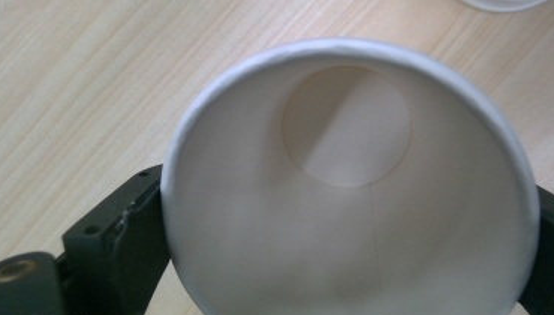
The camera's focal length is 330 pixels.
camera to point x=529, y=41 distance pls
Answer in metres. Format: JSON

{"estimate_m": 0.160}

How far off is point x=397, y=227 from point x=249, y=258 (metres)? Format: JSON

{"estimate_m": 0.059}

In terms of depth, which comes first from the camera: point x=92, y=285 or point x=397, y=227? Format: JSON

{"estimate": "point x=92, y=285"}

